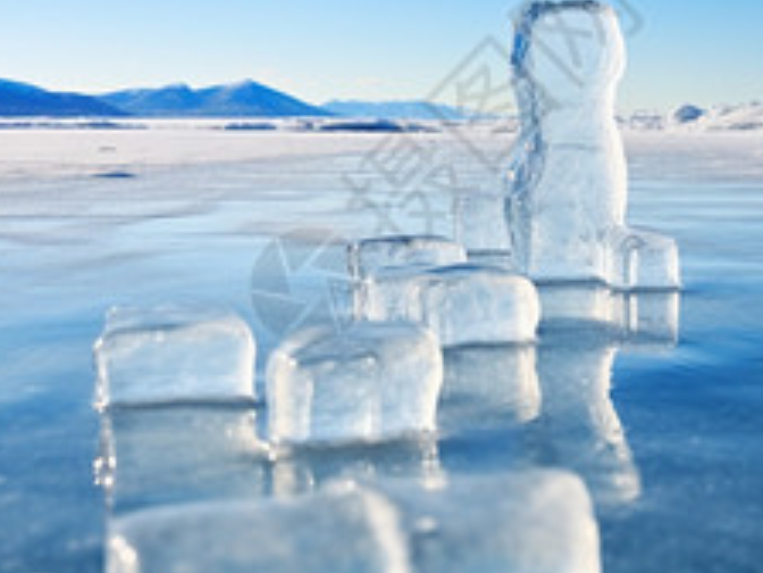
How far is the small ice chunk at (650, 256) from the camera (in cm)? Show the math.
Edge pixels: (609, 261), (680, 261)
Actual size ≈ 31.3 cm
Size in pixels = 680 - 609 = 71 px
Focal length ≈ 950 px
Depth = focal length * actual size / size in pixels = 950 * 31.3 / 71 = 418.8 cm
